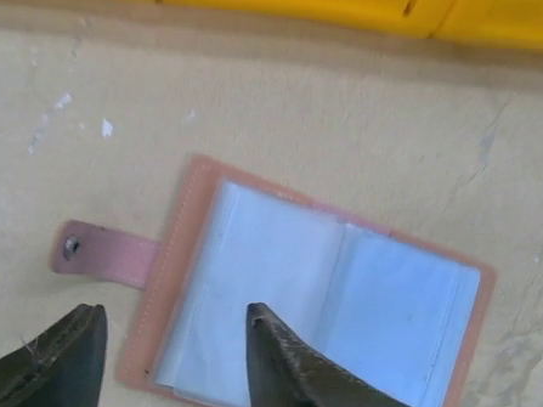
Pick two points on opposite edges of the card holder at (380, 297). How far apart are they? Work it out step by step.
Real span ≈ 20.5 cm
Edges: (58, 239), (469, 361)
Span in the image = sqrt((469 - 58)^2 + (361 - 239)^2) = 429 px
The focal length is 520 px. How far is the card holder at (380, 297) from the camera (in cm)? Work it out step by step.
Depth = focal length * real span / span in the image = 520 * 20.5 / 429 = 24.8 cm
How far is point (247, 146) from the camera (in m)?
0.240
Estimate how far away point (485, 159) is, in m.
0.261
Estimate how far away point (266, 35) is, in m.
0.243
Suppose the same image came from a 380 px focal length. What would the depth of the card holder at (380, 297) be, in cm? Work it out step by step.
Depth = focal length * real span / span in the image = 380 * 20.5 / 429 = 18.2 cm
